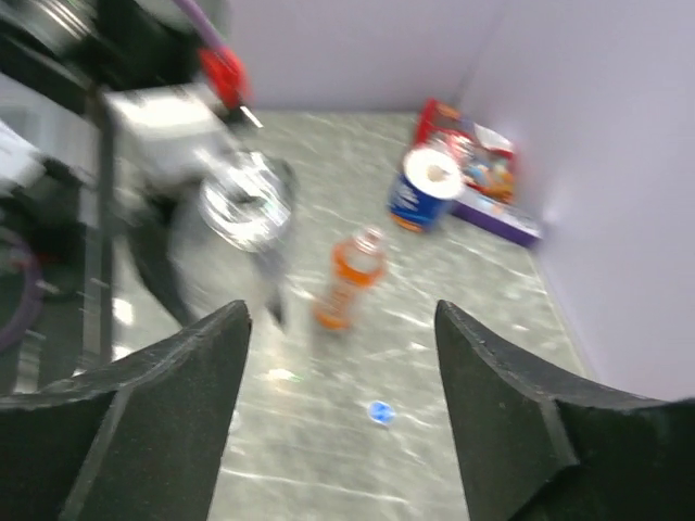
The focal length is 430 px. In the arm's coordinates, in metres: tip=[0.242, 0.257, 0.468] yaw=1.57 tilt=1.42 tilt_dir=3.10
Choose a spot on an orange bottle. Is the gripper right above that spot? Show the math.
Orange bottle: at (358, 255)
Spot straight below the gripper: (260, 456)
Gap right in the image ≈ 0.076 m
Gap up in the image ≈ 0.191 m
Image right, in the arm's axes = (cos(yaw), sin(yaw)) = (cos(1.57), sin(1.57)) = (0.001, 1.000)
Image up, in the arm's axes = (-sin(yaw), cos(yaw)) = (-1.000, 0.001)
Move = gap right × image right + gap up × image up = 0.076 × (0.001, 1.000) + 0.191 × (-1.000, 0.001) = (-0.191, 0.076) m
Goal = tip + move = (0.242, 0.257) + (-0.191, 0.076) = (0.051, 0.333) m
Distance to move = √((-0.191)² + 0.076²) = 0.206 m
Lined up (within 0.02 m)? 0.206 ≥ 0.02, so no
